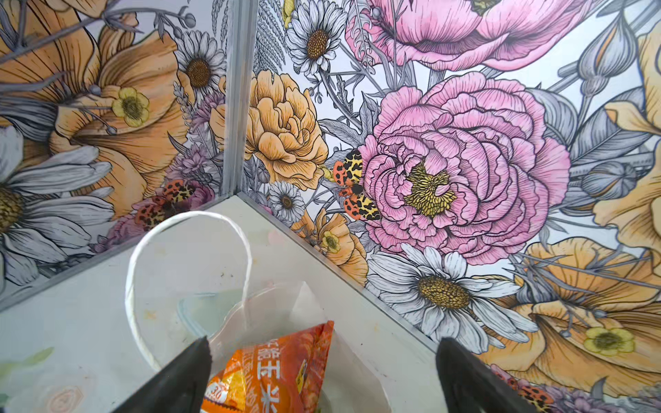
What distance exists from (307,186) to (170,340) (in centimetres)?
40.9

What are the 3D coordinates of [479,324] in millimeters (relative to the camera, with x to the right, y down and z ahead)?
(339, 214, 503)

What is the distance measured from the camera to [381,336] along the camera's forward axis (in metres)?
0.54

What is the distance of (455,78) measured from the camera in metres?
0.36

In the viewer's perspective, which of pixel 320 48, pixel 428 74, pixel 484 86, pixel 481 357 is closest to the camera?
pixel 484 86

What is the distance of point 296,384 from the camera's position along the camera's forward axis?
0.18m

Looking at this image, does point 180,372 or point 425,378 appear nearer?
point 180,372

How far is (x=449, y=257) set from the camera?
18.79 inches

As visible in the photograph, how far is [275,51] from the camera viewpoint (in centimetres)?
49.2

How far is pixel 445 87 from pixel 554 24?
0.412 ft

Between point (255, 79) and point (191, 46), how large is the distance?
13.9 cm

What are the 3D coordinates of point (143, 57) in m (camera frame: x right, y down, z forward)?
(-0.303, -0.254, 0.388)

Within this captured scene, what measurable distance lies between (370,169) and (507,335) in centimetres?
43.2

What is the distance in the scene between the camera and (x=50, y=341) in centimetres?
35.8

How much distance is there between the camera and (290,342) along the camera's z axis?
196 mm

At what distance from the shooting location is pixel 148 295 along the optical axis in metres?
0.45

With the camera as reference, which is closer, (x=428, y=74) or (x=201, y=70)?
(x=428, y=74)

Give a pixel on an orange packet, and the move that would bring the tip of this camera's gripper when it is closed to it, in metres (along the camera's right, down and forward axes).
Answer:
[275, 372], offset (-0.036, 0.061, 0.085)
